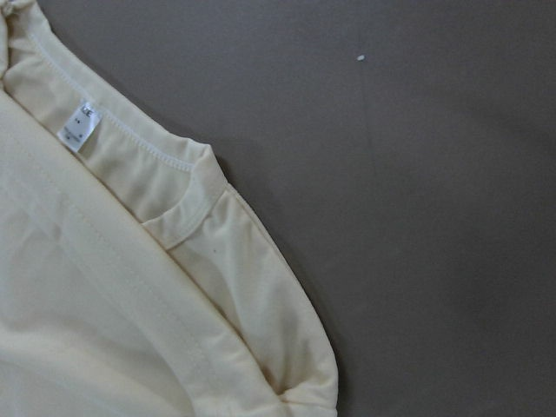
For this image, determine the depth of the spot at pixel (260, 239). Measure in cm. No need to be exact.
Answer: 19 cm
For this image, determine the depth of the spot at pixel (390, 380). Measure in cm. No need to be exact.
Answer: 17 cm
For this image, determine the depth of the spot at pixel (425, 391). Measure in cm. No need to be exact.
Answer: 17 cm
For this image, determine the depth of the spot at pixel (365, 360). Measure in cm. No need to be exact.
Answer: 18 cm
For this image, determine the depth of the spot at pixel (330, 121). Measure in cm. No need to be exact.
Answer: 18 cm
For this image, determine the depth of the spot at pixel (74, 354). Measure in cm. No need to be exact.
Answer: 23 cm
